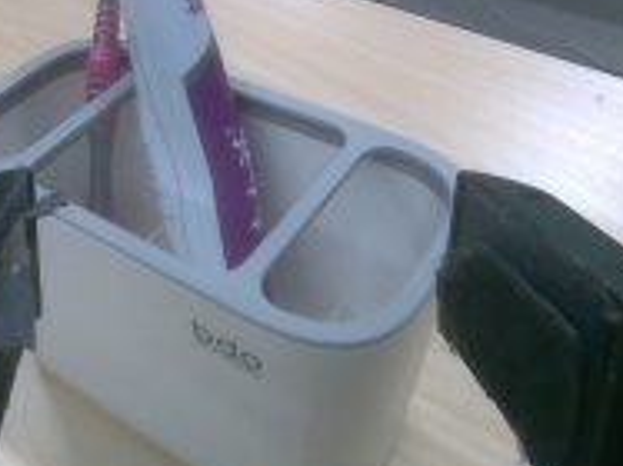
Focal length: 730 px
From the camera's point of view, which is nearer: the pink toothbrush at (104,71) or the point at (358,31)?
The pink toothbrush at (104,71).

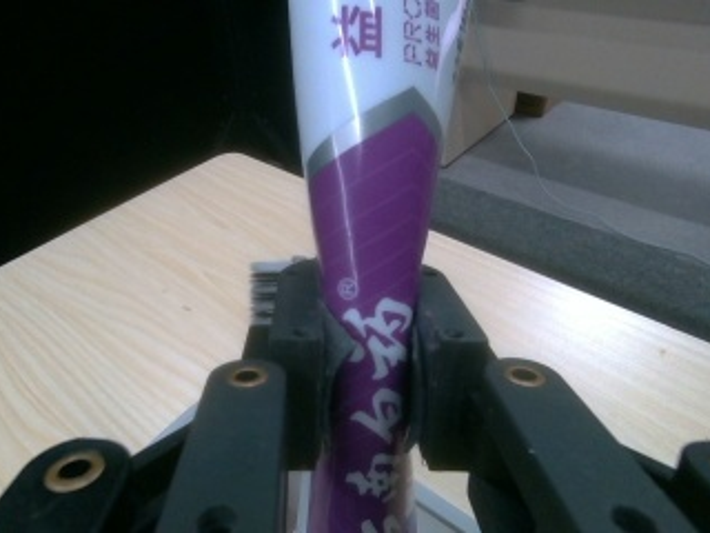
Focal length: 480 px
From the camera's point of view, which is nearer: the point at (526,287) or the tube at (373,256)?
The tube at (373,256).

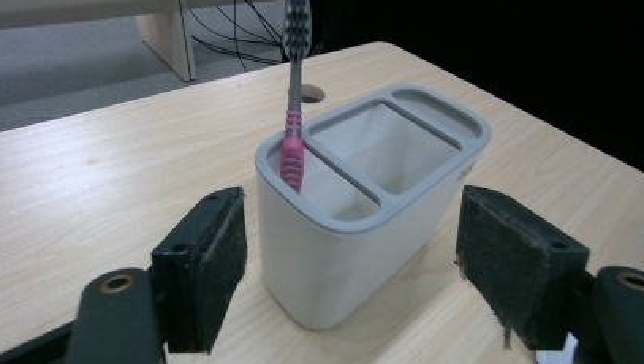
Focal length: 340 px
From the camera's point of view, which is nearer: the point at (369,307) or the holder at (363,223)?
The holder at (363,223).

